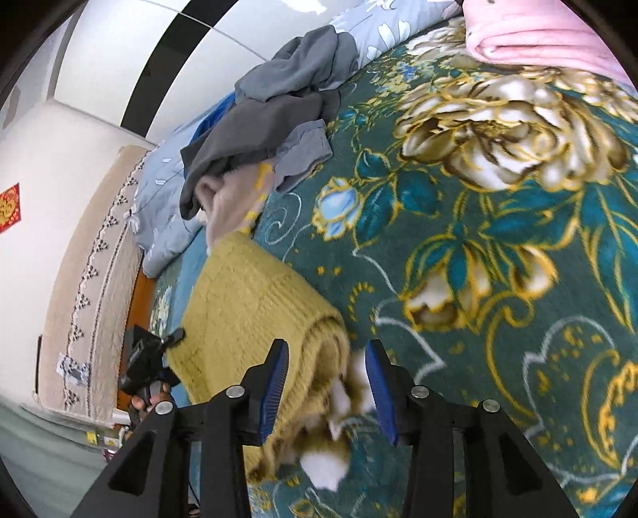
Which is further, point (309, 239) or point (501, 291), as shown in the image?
point (309, 239)

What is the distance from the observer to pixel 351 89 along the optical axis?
31.6 cm

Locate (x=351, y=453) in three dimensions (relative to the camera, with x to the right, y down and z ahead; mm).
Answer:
(21, 126, 145)

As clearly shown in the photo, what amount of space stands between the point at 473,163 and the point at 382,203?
0.087 meters

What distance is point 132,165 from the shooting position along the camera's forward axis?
1116 mm

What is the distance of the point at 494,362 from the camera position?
0.341 ft

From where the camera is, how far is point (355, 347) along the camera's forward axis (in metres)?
0.177

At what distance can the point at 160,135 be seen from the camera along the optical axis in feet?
4.313

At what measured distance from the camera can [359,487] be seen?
0.128 m

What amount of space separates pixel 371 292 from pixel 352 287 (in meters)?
0.021

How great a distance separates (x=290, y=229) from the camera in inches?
11.74

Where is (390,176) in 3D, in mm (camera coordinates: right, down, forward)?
(62, -95, 203)

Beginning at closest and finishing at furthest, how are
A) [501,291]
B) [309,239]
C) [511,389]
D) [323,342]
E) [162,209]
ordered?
[511,389], [501,291], [323,342], [309,239], [162,209]

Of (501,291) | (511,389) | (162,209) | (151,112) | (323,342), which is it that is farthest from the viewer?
(151,112)

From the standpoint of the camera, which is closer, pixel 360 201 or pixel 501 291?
pixel 501 291

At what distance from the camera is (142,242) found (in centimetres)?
100.6

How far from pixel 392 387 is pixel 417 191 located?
0.156m

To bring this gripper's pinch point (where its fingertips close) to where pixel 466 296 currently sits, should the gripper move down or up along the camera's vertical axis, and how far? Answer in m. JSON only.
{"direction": "up", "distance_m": 0.027}

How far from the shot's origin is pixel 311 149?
0.965 ft

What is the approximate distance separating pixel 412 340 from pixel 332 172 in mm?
215

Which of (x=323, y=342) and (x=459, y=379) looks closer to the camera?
(x=459, y=379)

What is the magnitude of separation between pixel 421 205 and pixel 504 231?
69 millimetres

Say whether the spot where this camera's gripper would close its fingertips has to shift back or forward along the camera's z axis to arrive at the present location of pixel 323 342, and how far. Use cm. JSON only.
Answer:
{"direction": "forward", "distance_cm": 2.8}

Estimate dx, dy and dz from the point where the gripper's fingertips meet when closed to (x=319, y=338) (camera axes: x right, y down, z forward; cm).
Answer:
(-0.3, 0.0, 2.4)

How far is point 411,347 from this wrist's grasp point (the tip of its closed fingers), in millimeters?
58

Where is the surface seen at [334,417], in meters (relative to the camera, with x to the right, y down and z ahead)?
(0.009, 0.106, 0.168)

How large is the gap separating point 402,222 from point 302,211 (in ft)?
0.482
